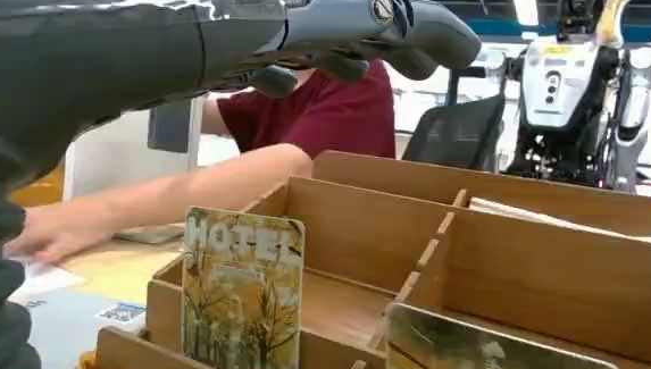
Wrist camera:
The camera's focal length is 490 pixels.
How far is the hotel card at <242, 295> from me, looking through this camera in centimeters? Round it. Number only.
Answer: 17
